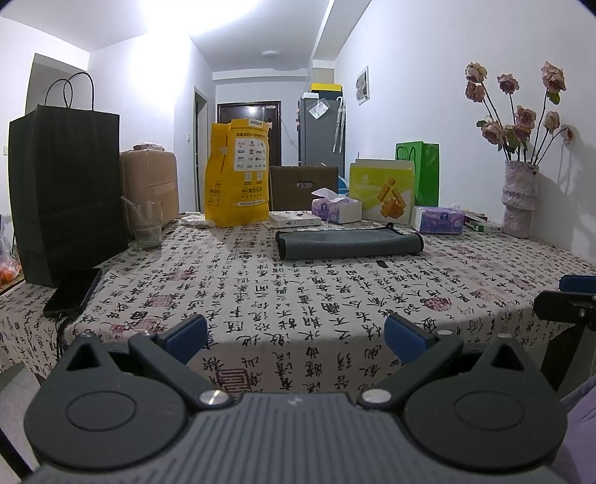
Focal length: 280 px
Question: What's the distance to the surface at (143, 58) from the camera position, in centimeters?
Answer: About 233.2 centimeters.

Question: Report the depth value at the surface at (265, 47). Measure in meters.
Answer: About 3.279 meters.

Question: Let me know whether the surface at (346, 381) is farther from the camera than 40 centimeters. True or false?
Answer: False.

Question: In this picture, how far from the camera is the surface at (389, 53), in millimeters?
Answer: About 1669 millimeters.

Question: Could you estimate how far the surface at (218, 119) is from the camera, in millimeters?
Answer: About 4721 millimeters.

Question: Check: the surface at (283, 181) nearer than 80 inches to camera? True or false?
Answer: True.

